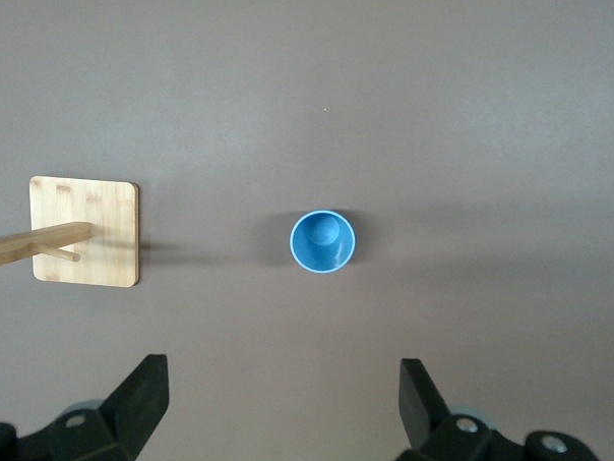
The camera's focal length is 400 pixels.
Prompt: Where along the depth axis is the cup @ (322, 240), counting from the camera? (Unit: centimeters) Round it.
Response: 59 centimeters

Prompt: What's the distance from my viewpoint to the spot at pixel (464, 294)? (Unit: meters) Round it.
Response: 0.60 meters

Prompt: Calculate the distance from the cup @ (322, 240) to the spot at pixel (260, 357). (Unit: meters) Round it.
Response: 0.21 meters

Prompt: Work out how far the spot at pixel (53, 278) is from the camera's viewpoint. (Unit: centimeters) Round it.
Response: 61 centimeters

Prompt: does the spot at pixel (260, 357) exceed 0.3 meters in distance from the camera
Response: yes

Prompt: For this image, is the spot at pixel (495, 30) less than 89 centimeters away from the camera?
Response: yes

